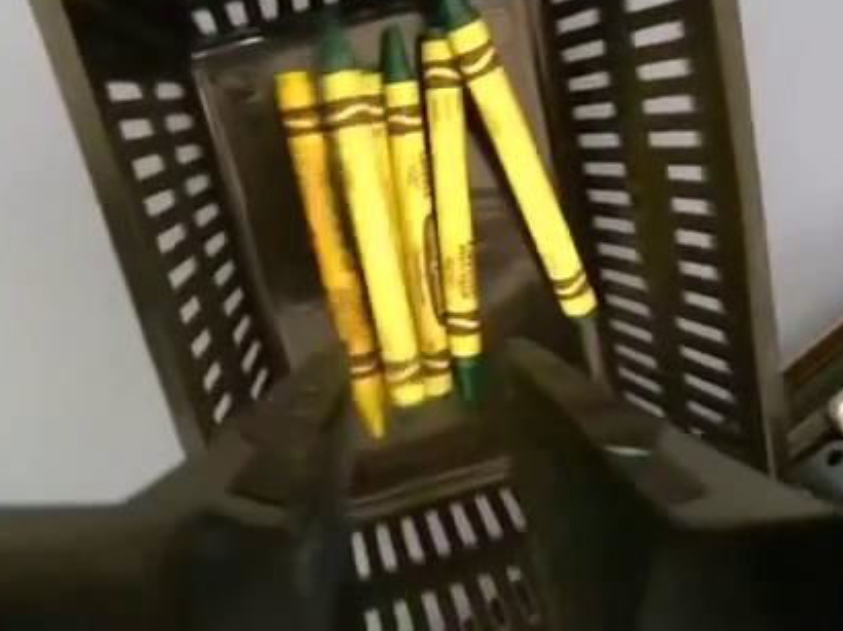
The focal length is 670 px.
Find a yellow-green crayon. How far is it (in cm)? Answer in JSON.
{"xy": [401, 95], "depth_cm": 14.7}
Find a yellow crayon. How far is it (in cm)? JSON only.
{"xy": [297, 95], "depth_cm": 14.6}
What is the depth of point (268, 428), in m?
0.073
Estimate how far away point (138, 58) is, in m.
0.127
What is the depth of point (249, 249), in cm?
16.5
